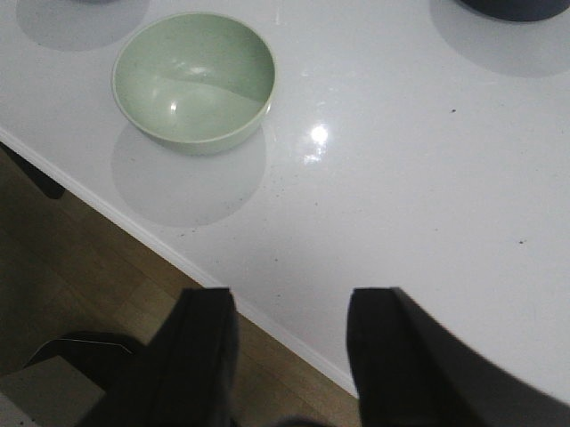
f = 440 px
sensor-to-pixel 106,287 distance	110 cm
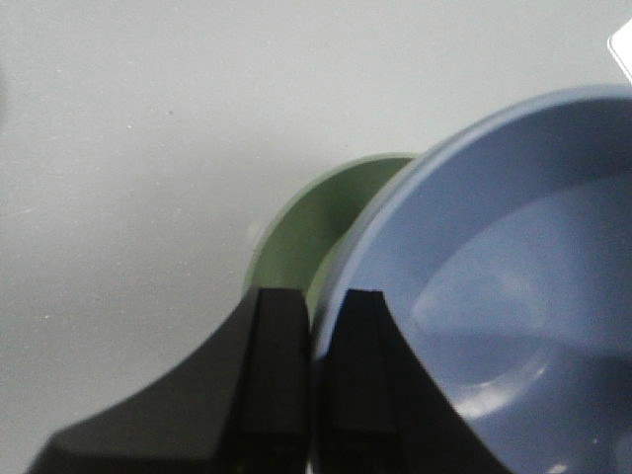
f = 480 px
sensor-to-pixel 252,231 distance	25 cm
